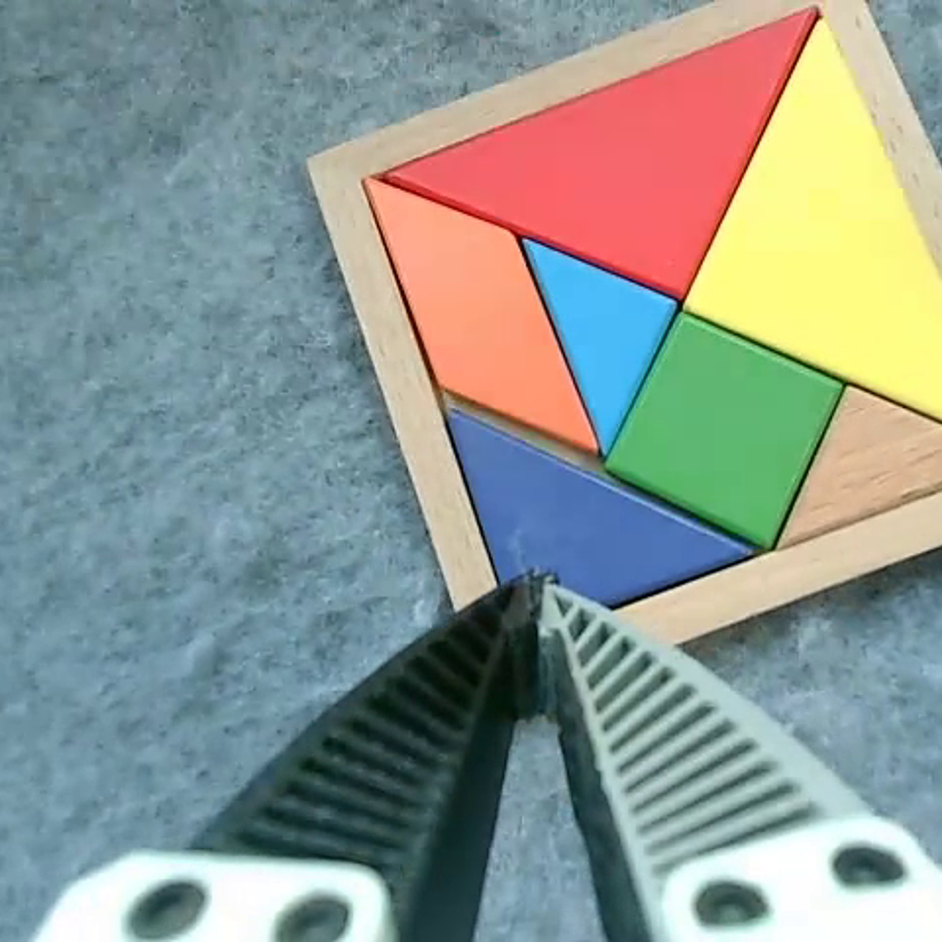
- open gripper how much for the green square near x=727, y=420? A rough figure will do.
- Approx. 35 millimeters.
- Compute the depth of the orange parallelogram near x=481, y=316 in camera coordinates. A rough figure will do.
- Approx. 180 millimeters.
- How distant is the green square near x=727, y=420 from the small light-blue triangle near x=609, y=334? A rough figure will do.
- Approx. 29 millimeters.
